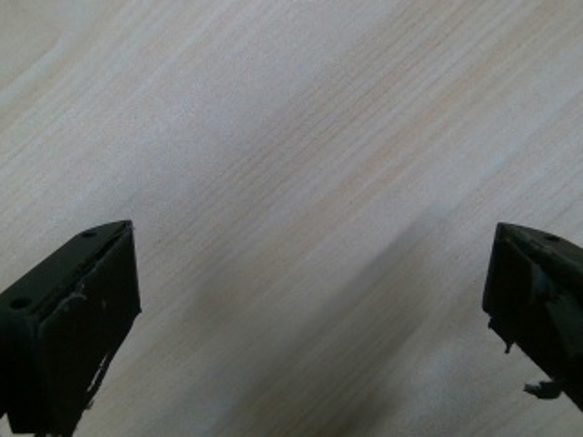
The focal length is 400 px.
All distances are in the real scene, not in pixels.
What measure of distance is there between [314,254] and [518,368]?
6.9 centimetres

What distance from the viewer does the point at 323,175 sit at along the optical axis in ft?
0.399

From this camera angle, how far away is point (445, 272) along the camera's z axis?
121mm

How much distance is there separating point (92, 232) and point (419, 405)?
10.3 cm

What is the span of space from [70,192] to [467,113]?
0.411ft

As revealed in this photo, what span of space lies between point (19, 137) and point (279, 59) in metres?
0.086

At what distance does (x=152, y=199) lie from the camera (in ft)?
0.396

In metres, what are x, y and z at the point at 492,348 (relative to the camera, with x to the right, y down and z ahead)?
(0.060, 0.039, 0.120)

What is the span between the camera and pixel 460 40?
0.407 feet

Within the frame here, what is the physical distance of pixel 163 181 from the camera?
0.397 ft

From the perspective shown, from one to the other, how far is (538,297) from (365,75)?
0.261 ft

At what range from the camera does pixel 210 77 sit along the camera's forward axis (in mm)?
123

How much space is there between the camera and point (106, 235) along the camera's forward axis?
0.081 metres

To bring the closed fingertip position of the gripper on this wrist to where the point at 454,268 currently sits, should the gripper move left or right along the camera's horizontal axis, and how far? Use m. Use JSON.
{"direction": "right", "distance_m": 0.044}

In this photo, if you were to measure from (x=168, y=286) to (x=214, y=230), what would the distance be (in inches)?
0.87

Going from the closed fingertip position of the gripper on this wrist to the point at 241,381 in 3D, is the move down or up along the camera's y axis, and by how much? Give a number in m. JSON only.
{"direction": "down", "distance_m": 0.042}

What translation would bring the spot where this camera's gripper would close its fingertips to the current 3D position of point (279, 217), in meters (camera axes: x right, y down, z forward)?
(-0.009, -0.008, 0.007)

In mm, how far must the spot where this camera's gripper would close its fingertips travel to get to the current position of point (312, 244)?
7

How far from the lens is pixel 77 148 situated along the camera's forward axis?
0.397 ft

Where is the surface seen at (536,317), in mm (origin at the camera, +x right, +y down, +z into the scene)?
(46, 19, 76)

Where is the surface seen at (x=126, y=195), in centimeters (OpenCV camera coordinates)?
(-5.1, -0.7, 12.1)

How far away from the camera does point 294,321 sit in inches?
4.70
